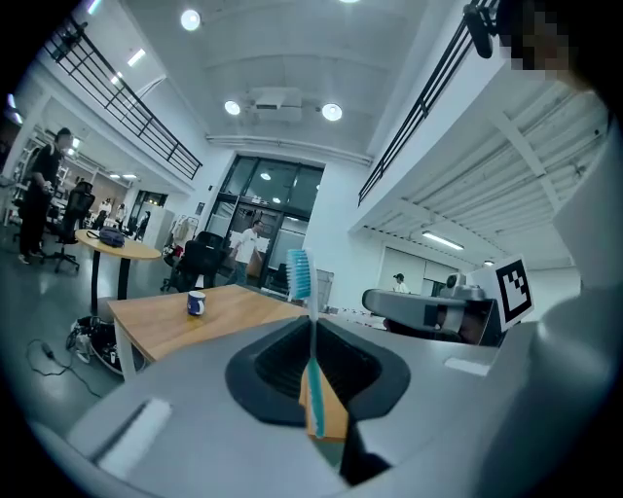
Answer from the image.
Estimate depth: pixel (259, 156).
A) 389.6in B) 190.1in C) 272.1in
B
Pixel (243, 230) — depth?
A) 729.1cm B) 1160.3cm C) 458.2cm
C
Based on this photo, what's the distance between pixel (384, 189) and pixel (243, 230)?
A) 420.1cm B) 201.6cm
A
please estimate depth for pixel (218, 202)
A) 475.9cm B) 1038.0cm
A
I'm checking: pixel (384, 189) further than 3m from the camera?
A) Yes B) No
B
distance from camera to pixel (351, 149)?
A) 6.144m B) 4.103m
B
